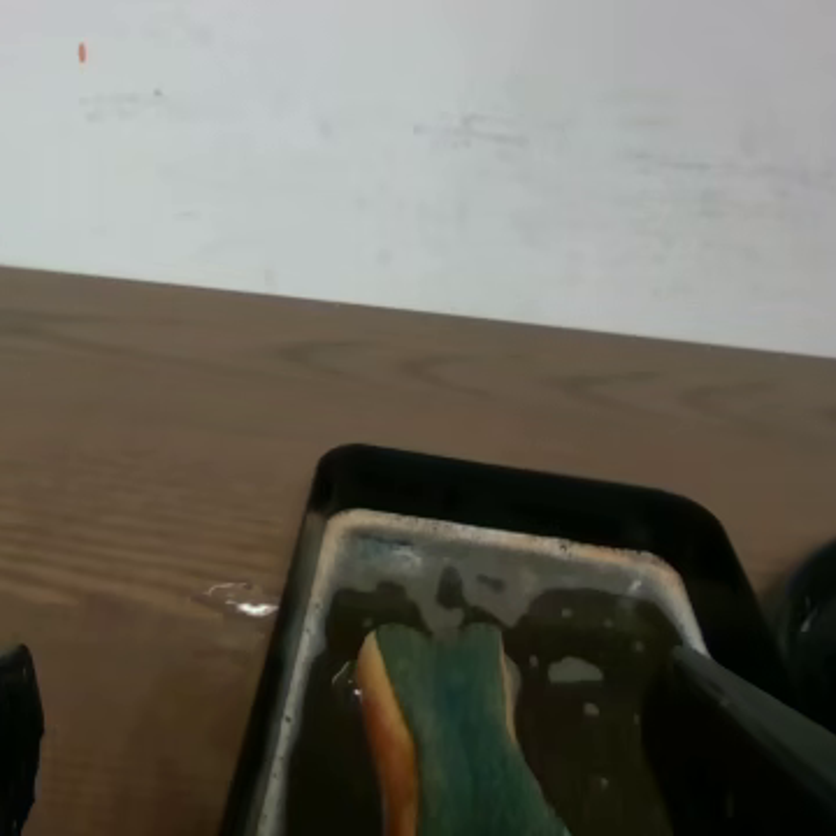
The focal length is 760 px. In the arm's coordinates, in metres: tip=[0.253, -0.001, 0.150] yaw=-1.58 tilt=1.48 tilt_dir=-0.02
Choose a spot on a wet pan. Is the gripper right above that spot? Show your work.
Wet pan: at (528, 493)
Spot straight below the gripper: below the image
Offset right in the image ≈ 0.102 m
Offset up in the image ≈ 0.224 m
Image right, in the arm's axes = (cos(yaw), sin(yaw)) = (cos(-1.58), sin(-1.58)) = (-0.009, -1.000)
Image up, in the arm's axes = (-sin(yaw), cos(yaw)) = (1.000, -0.009)
Move = offset right × image right + offset up × image up = 0.102 × (-0.009, -1.000) + 0.224 × (1.000, -0.009) = (0.223, -0.104) m
New position = tip + move = (0.253, -0.001) + (0.223, -0.104) = (0.476, -0.105) m
Distance to move = √(0.223² + (-0.104)²) = 0.246 m
Lined up (within 0.02 m)? 0.246 ≥ 0.02, so no
